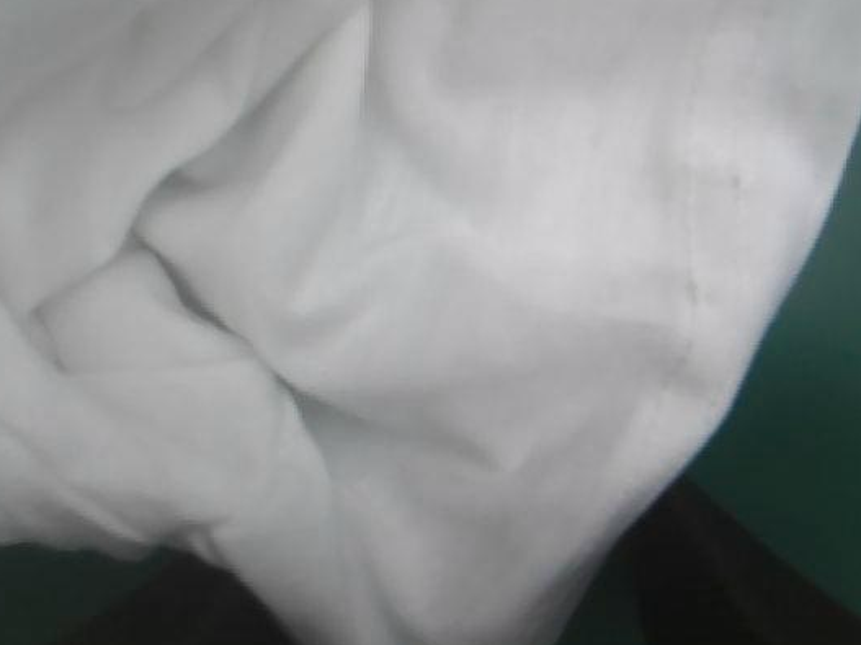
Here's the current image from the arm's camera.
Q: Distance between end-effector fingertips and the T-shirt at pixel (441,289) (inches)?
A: 1.8 in
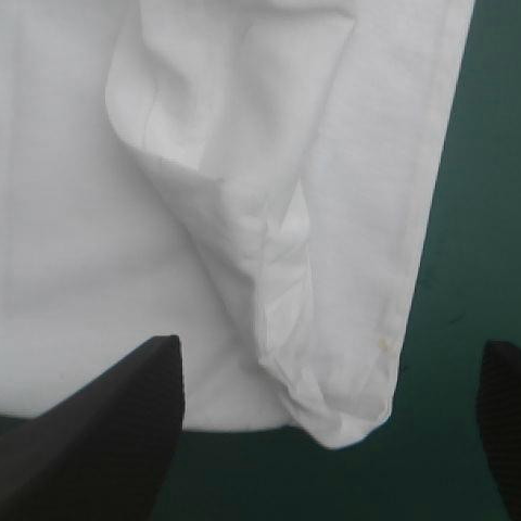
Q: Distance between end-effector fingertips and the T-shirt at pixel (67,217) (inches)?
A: 5.2 in
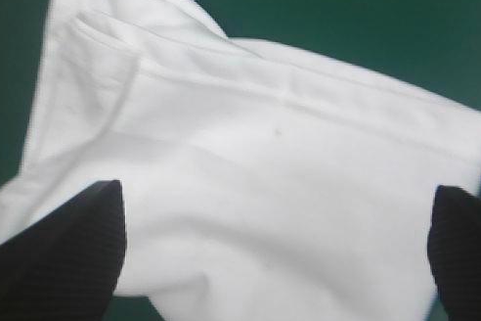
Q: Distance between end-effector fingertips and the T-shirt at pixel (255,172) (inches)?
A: 5.7 in
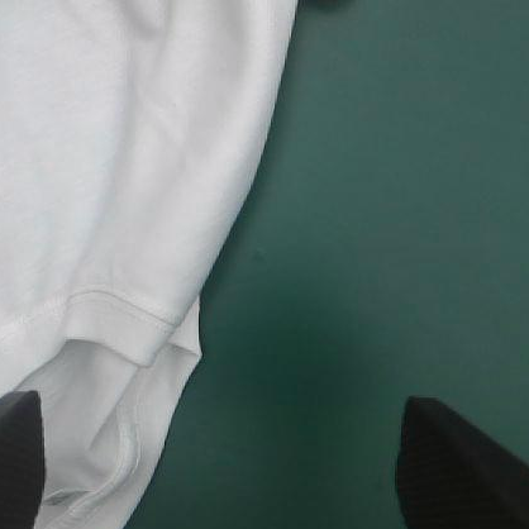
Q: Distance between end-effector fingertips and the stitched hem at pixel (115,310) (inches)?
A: 5.9 in
